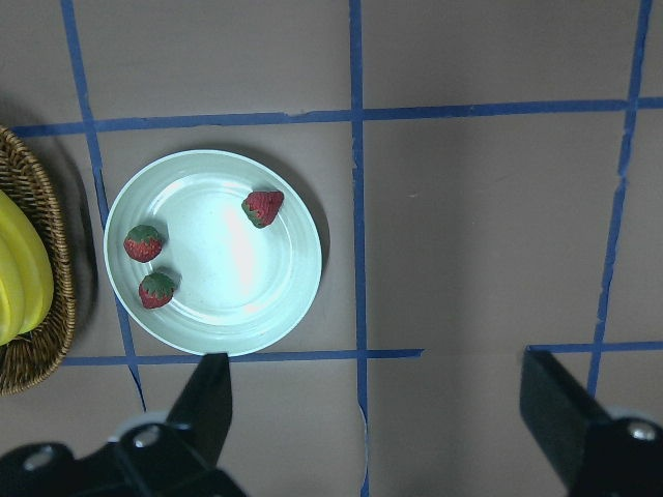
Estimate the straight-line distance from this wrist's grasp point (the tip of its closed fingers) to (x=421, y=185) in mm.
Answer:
305

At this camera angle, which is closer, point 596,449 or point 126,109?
point 596,449

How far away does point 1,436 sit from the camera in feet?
1.74

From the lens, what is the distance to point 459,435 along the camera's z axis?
522 mm

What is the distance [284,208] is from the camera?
17.21 inches

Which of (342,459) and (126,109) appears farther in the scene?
(342,459)

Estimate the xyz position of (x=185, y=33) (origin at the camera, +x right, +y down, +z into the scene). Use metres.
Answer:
(-0.129, -0.180, 0.406)

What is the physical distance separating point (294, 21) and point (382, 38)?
75 mm

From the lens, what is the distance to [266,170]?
1.359 ft

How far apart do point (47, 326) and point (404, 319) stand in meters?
0.35

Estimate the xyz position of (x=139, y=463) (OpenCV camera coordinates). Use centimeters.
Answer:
(-3.8, 4.1, 9.1)

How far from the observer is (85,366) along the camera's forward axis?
0.50m

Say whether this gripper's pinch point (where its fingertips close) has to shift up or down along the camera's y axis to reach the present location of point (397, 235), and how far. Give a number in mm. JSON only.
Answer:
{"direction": "up", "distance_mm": 50}

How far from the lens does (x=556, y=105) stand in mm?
419

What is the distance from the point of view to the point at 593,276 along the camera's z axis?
1.529 ft

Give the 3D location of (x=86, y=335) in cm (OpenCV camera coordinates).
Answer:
(-25.8, 9.1, 49.3)

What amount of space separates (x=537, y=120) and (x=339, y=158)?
176 mm

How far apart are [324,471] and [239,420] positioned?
0.368 ft

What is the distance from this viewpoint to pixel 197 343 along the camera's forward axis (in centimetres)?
47.1

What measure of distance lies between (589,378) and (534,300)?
111 millimetres

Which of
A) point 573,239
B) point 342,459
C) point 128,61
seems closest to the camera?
point 128,61

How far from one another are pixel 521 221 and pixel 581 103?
0.11 metres

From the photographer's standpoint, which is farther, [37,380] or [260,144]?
[37,380]

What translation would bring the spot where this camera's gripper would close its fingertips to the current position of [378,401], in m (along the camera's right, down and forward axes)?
(0.030, 0.124, 0.351)

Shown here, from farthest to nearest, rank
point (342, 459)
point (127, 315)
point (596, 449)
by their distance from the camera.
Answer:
point (342, 459) > point (127, 315) > point (596, 449)

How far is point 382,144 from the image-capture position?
431 mm

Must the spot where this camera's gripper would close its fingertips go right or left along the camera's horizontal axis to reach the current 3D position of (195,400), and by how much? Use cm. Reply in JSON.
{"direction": "left", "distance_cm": 4.6}
